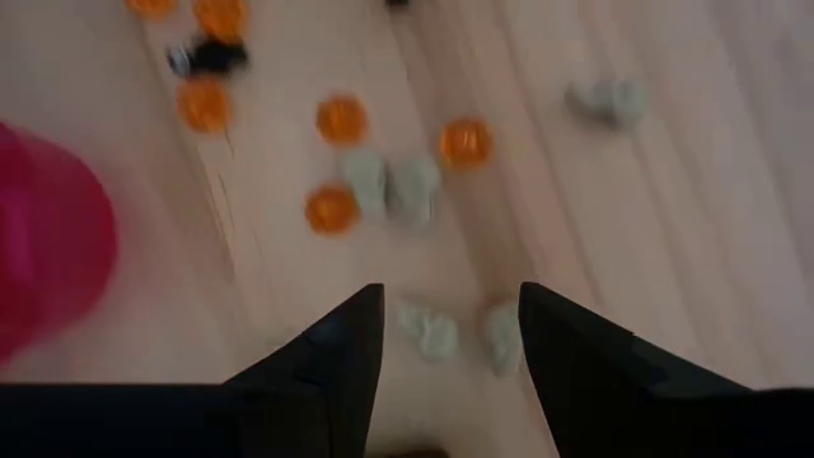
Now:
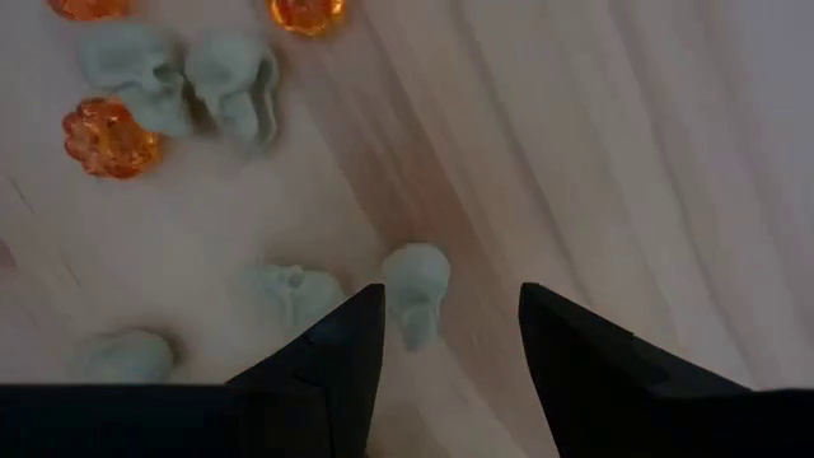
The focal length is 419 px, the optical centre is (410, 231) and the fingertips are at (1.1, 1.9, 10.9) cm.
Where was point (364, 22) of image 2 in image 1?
[493, 161]
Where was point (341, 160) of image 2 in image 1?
[467, 243]
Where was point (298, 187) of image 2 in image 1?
[439, 257]
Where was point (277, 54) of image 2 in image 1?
[443, 176]
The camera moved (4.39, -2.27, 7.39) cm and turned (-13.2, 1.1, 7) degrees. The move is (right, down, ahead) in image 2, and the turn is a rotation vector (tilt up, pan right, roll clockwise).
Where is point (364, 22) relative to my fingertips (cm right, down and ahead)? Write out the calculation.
Match in image 1: (493, 161)
Lens distortion: small
Corrected for the turn = (493, 161) rotated by (13.2, -1.1, -7) degrees = (474, 46)
Parallax in x = 474 - 364 = 110 px
Pixels from centre = 474 - 410 = 64 px
Depth = (focal length * move right - pixels from centre * move ahead) / parallax = (419 * 4.39 - 64 * 7.39) / 110 = (1839.41 - 472.96) / 110 = 1366.45 / 110 = 12.4 cm
Right of the camera = (x - centre x) * depth / focal length = (364 - 410) * 12.4 / 419 = -1.4 cm
Down from the camera = (y - centre y) * depth / focal length = (22 - 231) * 12.4 / 419 = -6.2 cm
From the fingertips = (right, down, depth) - fingertips = (-1.4, -6.2, 12.4) - (1.1, 1.9, 10.9) = (-2.5, -8.1, 1.5) cm
Is that point where the fingertips would close? no
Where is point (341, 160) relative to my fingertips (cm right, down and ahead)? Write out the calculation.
Match in image 1: (467, 243)
Lens distortion: small
Corrected for the turn = (467, 243) rotated by (13.2, -1.1, -7) degrees = (455, 139)
Parallax in x = 455 - 341 = 114 px
Pixels from centre = 455 - 410 = 45 px
Depth = (focal length * move right - pixels from centre * move ahead) / parallax = (419 * 4.39 - 45 * 7.39) / 114 = (1839.41 - 332.55) / 114 = 1506.86 / 114 = 13.2 cm
Right of the camera = (x - centre x) * depth / focal length = (341 - 410) * 13.2 / 419 = -2.2 cm
Down from the camera = (y - centre y) * depth / focal length = (160 - 231) * 13.2 / 419 = -2.2 cm
From the fingertips = (right, down, depth) - fingertips = (-2.2, -2.2, 13.2) - (1.1, 1.9, 10.9) = (-3.3, -4.1, 2.3) cm
Is that point where the fingertips would close? no
